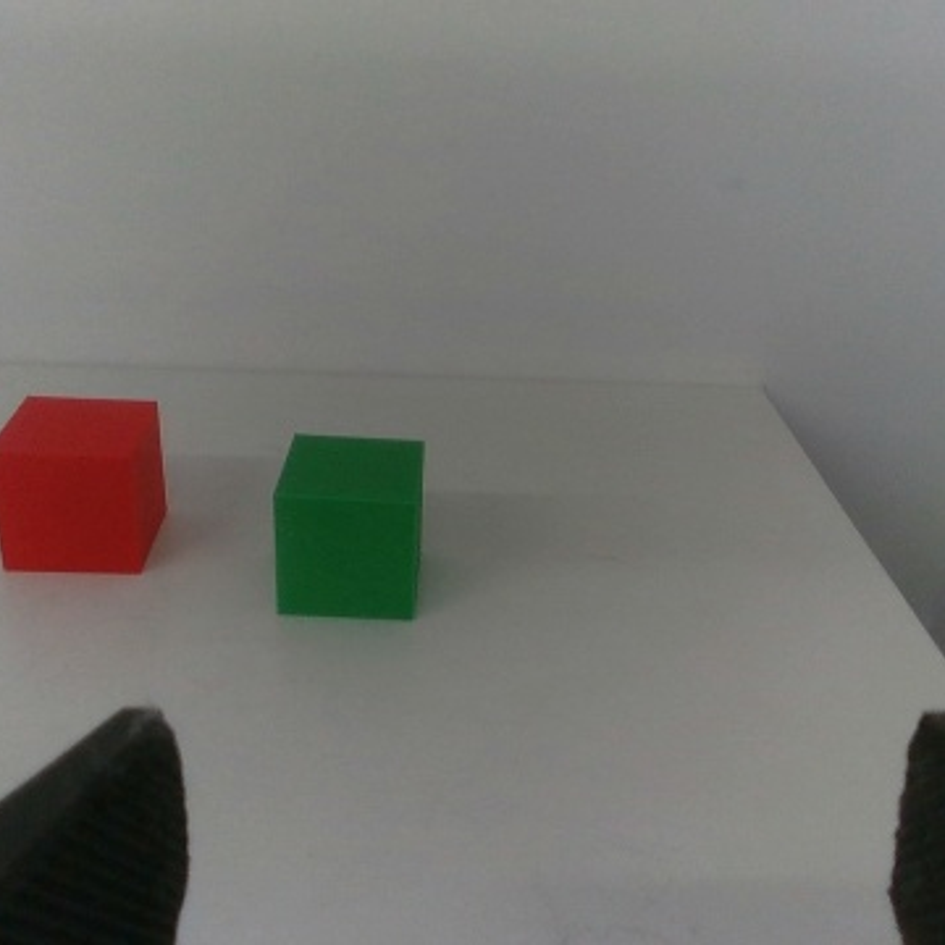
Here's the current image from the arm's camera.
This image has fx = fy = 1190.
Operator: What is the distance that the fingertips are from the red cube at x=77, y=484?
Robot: around 14.1 in
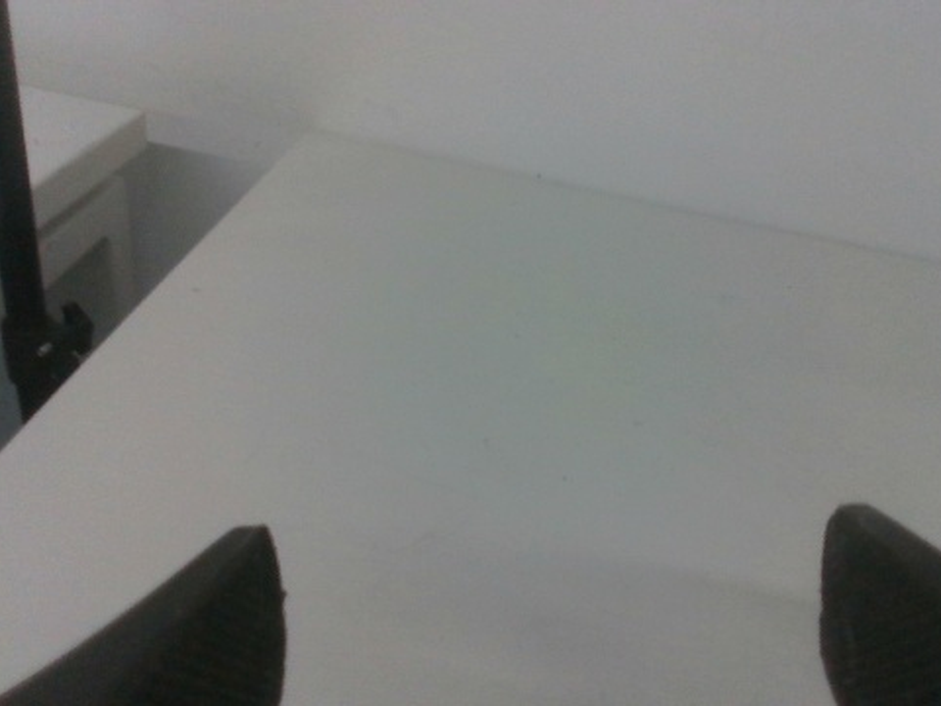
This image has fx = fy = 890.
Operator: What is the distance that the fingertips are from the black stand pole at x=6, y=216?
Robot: around 14.3 in
